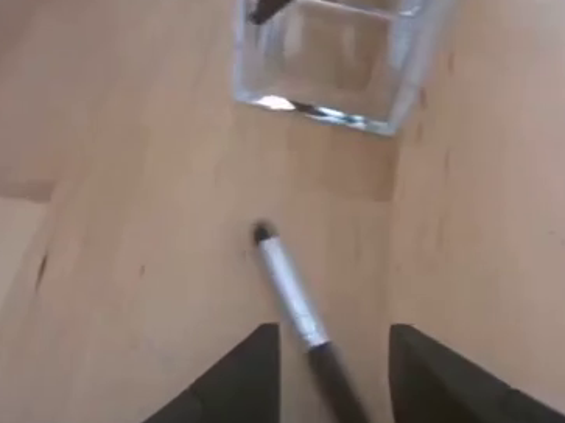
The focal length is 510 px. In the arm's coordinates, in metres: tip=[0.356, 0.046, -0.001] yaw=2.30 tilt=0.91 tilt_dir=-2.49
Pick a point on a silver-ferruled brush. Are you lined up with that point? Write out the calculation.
Silver-ferruled brush: at (296, 305)
Going straight down, the gripper lands at: (329, 367)
Error right in the image ≈ -0.008 m
Error up in the image ≈ 0.015 m
Image right, in the arm's axes = (cos(yaw), sin(yaw)) = (cos(2.30), sin(2.30)) = (-0.666, 0.746)
Image up, in the arm's axes = (-sin(yaw), cos(yaw)) = (-0.746, -0.666)
Move = error right × image right + error up × image up = -0.008 × (-0.666, 0.746) + 0.015 × (-0.746, -0.666) = (-0.006, -0.016) m
Target = tip + move = (0.356, 0.046) + (-0.006, -0.016) = (0.350, 0.030) m
Distance to move = √((-0.006)² + (-0.016)²) = 0.017 m
Lined up (within 0.02 m)? 0.017 < 0.02, so yes
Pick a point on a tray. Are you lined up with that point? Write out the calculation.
Tray: at (335, 55)
Going straight down, the gripper lands at: (329, 367)
Error right in the image ≈ 0.006 m
Error up in the image ≈ 0.113 m
Image right, in the arm's axes = (cos(yaw), sin(yaw)) = (cos(2.30), sin(2.30)) = (-0.666, 0.746)
Image up, in the arm's axes = (-sin(yaw), cos(yaw)) = (-0.746, -0.666)
Move = error right × image right + error up × image up = 0.006 × (-0.666, 0.746) + 0.113 × (-0.746, -0.666) = (-0.088, -0.071) m
Target = tip + move = (0.356, 0.046) + (-0.088, -0.071) = (0.268, -0.025) m
Distance to move = √((-0.088)² + (-0.071)²) = 0.113 m
Lined up (within 0.02 m)? 0.113 ≥ 0.02, so no
